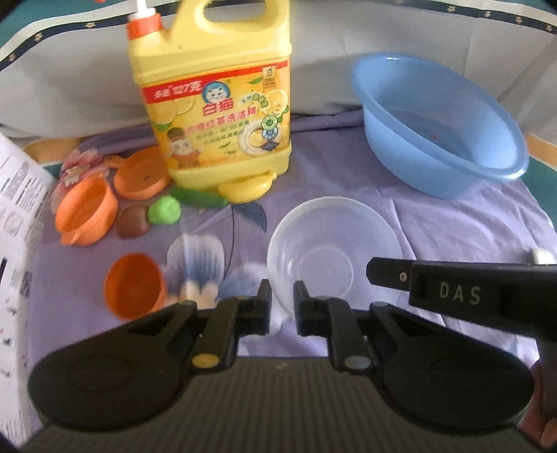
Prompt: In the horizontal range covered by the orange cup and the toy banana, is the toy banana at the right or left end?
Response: right

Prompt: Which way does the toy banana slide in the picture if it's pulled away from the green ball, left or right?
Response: right

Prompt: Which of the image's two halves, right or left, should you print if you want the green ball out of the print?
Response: right

